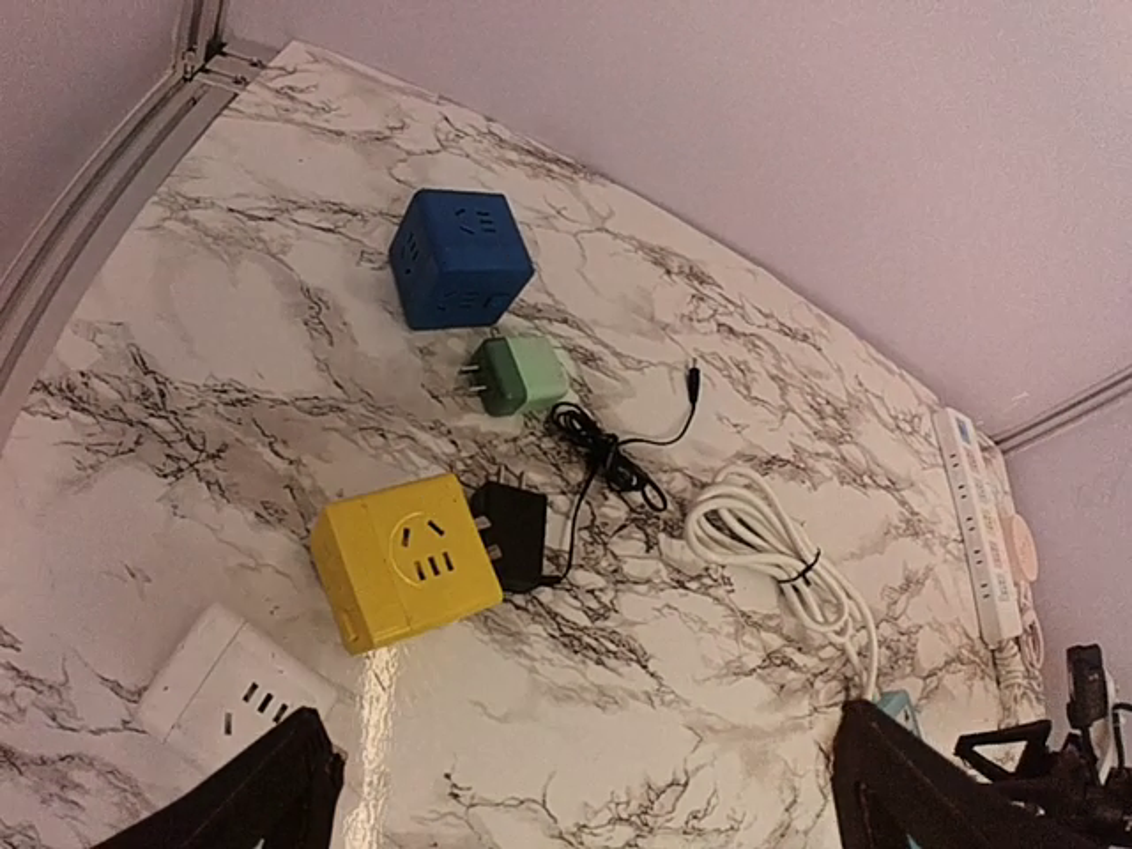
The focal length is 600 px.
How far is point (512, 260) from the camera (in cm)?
31.6
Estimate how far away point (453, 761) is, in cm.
25.0
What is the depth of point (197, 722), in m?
0.16
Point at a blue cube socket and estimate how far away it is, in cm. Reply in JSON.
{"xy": [462, 266], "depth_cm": 29.8}
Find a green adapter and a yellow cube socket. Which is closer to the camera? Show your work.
Green adapter: pixel (517, 372), depth ≈ 32.9 cm
Yellow cube socket: pixel (402, 561), depth ≈ 22.1 cm
Depths: 22.1 < 32.9
Closer to the camera: yellow cube socket
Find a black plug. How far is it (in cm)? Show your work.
Position in the image: (508, 513)
Edges: (508, 485), (508, 591)
Size in the image = 591 - 485 = 106 px
Physical size ≈ 5.3 cm
Depth = focal length * physical size / size in the image = 600 * 5.3 / 106 = 30.0 cm
